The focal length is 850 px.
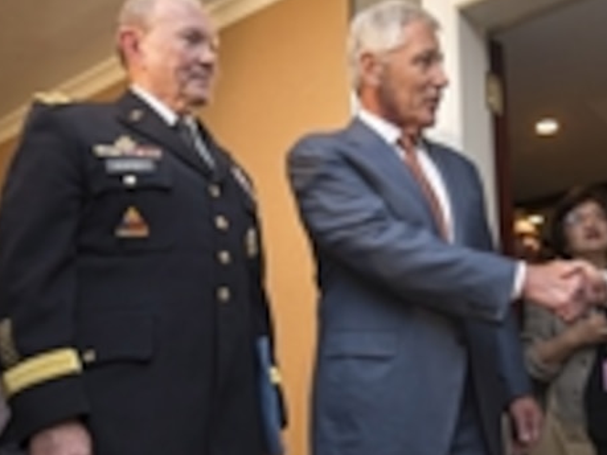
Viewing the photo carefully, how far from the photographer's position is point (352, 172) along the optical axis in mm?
1702

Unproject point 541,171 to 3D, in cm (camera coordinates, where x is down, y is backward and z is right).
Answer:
(-40, -585, 168)

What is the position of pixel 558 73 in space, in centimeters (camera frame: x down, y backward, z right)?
(-74, -406, 124)

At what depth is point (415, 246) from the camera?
1561 millimetres

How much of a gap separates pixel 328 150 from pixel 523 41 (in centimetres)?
222

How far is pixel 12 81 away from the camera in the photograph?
12.8 ft

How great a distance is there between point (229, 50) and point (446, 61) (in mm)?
1012

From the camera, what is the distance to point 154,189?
153 cm

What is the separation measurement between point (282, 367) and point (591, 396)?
3.13 ft

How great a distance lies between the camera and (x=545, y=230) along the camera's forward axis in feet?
9.82

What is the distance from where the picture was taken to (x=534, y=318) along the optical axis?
8.06 feet

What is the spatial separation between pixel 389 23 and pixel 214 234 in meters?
0.62

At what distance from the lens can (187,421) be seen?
1396 millimetres

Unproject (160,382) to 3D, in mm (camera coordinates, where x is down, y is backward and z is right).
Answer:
(257, -1410, -232)

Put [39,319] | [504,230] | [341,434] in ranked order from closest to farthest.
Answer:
[39,319]
[341,434]
[504,230]

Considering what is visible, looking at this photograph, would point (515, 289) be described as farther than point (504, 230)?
No

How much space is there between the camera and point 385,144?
177 centimetres

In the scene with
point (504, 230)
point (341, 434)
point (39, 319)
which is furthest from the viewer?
point (504, 230)

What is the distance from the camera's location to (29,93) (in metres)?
4.04

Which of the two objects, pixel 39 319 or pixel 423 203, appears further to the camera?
pixel 423 203

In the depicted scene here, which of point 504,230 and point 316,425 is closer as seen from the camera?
point 316,425

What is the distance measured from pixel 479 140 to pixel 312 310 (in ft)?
2.38

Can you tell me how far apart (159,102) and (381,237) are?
1.65 feet
